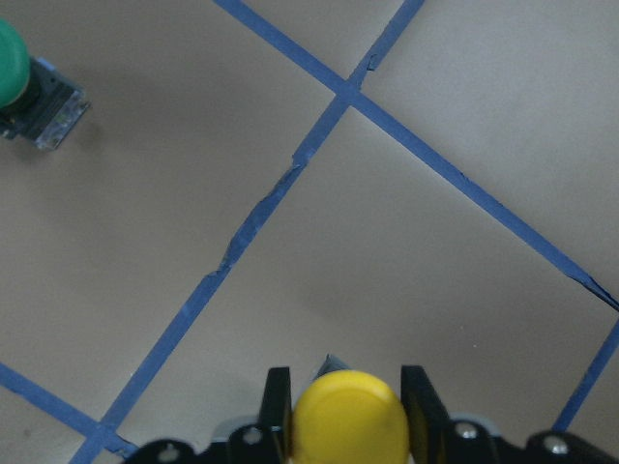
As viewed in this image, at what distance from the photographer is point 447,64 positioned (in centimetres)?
27.5

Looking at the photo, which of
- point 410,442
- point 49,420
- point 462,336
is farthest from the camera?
point 462,336

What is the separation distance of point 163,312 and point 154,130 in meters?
0.102

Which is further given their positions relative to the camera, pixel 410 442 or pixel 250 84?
pixel 250 84

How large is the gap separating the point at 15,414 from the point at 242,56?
9.09 inches

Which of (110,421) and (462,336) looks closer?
(110,421)

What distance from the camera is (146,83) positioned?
0.805 ft

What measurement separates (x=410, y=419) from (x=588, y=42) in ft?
0.915

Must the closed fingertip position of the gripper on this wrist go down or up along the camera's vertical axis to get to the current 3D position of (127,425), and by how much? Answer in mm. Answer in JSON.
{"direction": "down", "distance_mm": 49}

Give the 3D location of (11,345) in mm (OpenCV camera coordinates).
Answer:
(-162, 62, 236)

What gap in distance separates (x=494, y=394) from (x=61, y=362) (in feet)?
0.843

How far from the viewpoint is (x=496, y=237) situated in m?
0.283

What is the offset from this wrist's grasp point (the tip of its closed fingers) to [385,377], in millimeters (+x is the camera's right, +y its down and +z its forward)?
(32, 30, 112)

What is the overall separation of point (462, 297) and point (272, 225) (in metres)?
0.127

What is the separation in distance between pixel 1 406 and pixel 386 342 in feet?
0.704

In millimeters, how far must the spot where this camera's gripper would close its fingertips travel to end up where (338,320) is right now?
107

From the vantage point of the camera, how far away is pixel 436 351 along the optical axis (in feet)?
0.908

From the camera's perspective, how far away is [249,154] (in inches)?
10.09

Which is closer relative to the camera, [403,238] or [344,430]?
[344,430]

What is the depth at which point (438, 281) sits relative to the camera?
27.7 centimetres

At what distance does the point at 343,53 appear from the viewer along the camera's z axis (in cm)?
26.5

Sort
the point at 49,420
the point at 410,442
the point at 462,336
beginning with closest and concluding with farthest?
the point at 410,442 < the point at 49,420 < the point at 462,336

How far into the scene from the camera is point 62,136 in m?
0.236

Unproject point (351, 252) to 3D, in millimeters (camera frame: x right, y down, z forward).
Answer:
(22, 14, 267)

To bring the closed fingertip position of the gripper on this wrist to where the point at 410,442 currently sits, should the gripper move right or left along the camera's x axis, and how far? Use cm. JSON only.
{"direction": "right", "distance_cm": 2.0}

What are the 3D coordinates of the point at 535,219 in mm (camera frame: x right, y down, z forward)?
(141, -6, 287)

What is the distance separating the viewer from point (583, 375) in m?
0.294
